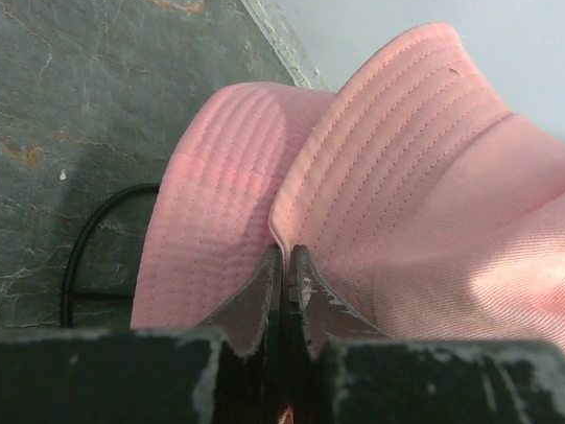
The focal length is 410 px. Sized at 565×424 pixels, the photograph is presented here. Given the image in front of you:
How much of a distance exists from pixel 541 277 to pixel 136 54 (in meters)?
0.258

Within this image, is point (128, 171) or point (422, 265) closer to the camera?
point (422, 265)

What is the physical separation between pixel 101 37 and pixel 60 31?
0.094ft

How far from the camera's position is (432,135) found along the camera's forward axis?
0.515 feet

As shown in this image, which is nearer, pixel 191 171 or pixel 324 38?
pixel 191 171

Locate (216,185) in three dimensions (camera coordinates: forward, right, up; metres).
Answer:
(0.157, -0.025, 0.010)

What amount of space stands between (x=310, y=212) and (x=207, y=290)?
0.047m

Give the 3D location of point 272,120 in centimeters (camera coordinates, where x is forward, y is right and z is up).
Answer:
(16.8, -0.4, 3.8)

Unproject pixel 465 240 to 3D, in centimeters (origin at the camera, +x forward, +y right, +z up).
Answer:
(14.3, 6.5, -1.0)

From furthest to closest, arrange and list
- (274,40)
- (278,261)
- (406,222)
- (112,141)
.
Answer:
1. (274,40)
2. (112,141)
3. (406,222)
4. (278,261)

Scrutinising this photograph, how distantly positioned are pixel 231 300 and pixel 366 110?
94 millimetres

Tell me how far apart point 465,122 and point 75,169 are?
0.191m

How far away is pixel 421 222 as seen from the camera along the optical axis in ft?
0.488

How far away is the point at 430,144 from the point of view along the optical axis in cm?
15.6

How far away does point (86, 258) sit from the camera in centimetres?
21.4

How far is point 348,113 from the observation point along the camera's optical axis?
0.153m

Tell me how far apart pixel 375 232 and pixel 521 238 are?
1.91 inches

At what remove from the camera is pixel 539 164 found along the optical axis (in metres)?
0.156

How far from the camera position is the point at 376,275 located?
141mm

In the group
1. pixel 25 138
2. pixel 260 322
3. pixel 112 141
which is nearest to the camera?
pixel 260 322

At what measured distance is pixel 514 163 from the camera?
0.156 m

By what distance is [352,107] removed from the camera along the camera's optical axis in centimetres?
15.4
